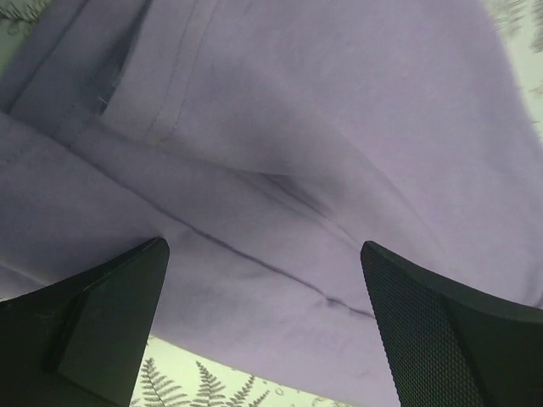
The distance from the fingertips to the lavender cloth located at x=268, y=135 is 4.9 centimetres.
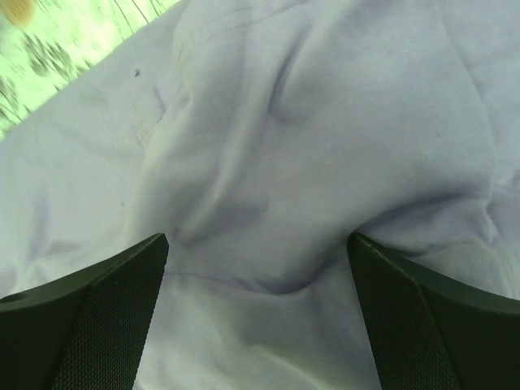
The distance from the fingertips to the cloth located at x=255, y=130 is 5.1 centimetres.
